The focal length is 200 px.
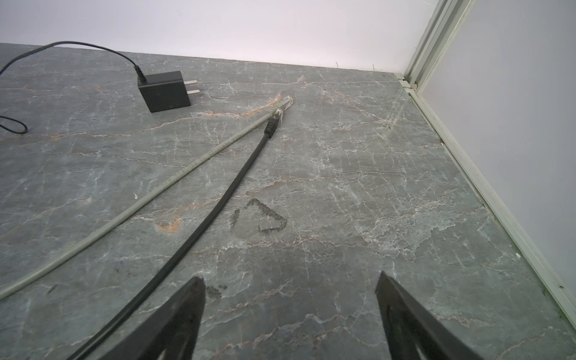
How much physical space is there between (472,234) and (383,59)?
34.3 centimetres

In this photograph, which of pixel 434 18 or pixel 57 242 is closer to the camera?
pixel 57 242

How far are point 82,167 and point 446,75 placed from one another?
53.1 centimetres

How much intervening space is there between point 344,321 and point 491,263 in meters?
0.14

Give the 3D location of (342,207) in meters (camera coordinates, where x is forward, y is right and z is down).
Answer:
(0.197, 0.050, 0.031)

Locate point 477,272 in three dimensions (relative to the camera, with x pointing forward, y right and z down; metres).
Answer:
(0.170, 0.156, 0.078)

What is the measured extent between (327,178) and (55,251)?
0.23 meters

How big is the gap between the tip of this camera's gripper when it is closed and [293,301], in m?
0.06

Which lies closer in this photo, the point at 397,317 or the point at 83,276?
the point at 397,317

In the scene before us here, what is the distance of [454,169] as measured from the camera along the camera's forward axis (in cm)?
24.0

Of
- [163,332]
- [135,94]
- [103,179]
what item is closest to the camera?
[163,332]

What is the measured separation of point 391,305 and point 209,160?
199 mm

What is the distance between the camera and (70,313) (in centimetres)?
13.2

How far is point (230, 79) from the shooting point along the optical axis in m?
0.32

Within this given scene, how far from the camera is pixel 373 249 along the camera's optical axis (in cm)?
17.4

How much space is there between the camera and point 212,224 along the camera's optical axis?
0.576 feet

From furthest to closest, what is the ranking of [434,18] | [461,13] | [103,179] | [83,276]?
[434,18], [461,13], [103,179], [83,276]

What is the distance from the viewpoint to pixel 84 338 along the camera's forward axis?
125 mm

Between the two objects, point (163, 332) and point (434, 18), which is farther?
point (434, 18)

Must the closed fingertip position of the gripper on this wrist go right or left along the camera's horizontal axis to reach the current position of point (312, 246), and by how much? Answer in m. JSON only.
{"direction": "right", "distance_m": 0.019}

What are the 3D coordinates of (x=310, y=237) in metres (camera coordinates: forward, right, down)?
(0.176, 0.017, 0.053)

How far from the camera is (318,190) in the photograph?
206 mm

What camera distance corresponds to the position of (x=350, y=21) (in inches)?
14.02

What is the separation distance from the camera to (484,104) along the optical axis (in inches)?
11.55

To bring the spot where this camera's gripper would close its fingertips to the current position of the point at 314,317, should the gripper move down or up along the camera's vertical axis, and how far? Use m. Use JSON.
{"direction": "down", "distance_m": 0.044}

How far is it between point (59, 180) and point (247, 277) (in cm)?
20.1

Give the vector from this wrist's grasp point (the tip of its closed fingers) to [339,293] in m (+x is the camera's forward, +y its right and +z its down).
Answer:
(0.057, 0.037, 0.034)
